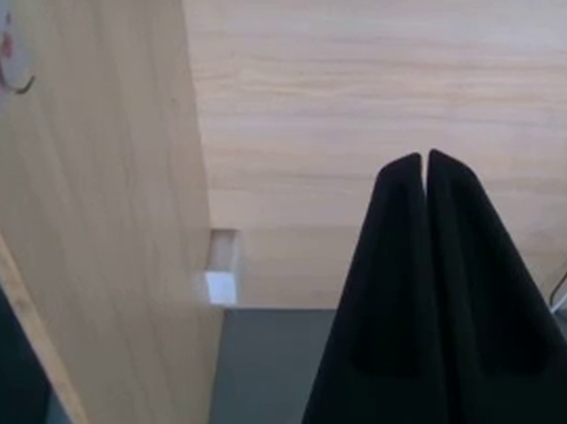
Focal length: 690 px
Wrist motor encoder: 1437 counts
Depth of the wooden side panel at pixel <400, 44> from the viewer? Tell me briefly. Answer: Along the camera's viewing axis, the wooden side panel at pixel <400, 44> is 83.4 centimeters out.
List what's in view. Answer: In view are a black gripper, light wooden panels, a small pale block, a grey surface, a bit of thin wire or cord at the right edge, and a partly seen white and reddish item at the top left.
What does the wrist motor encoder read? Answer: The wrist motor encoder reads 1437 counts.
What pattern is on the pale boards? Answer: The pale boards have a streaky wood grain pattern.
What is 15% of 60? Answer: 15% of 60 is 9.
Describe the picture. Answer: A closed black two-fingered gripper points toward light wooden panels that meet at a corner, with a small block at the joint and a grey surface below.
